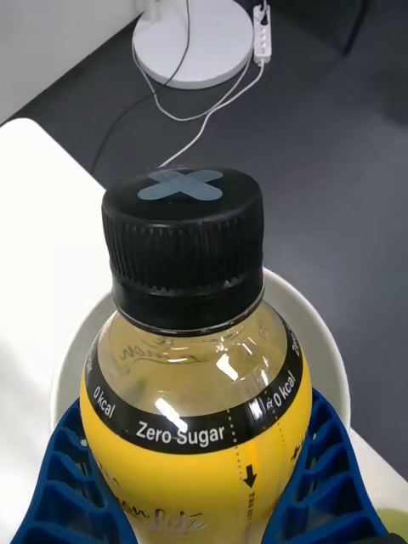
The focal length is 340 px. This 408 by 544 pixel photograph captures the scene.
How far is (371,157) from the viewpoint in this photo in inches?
53.65

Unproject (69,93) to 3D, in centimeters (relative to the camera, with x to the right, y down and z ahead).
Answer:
(-61.0, -84.1, 153.7)

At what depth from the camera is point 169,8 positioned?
159.2 centimetres

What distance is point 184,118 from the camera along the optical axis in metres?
1.460

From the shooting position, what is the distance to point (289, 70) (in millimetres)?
1512

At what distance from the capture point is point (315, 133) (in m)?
1.408

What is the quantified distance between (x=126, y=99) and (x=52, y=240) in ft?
4.086

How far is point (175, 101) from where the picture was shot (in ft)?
4.893

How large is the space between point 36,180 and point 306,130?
3.994ft

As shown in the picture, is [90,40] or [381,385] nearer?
[381,385]

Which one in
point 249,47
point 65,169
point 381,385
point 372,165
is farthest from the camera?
point 249,47

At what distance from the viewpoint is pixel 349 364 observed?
1.139 metres

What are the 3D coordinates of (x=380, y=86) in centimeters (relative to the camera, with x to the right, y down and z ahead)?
(79.7, -83.5, 146.3)

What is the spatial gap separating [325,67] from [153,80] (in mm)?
788

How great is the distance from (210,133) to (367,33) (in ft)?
3.011

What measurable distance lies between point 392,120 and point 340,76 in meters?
0.313

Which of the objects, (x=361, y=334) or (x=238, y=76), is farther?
(x=238, y=76)

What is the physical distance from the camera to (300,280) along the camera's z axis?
4.036 ft

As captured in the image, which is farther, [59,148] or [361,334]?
[361,334]

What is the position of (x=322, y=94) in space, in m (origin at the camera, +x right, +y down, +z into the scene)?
(0.540, -0.797, 1.466)

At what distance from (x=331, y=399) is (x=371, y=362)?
1044 millimetres

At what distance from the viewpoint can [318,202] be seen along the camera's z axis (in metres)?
1.316

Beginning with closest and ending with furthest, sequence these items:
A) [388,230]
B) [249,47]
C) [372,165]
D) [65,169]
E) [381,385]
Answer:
1. [65,169]
2. [381,385]
3. [388,230]
4. [372,165]
5. [249,47]
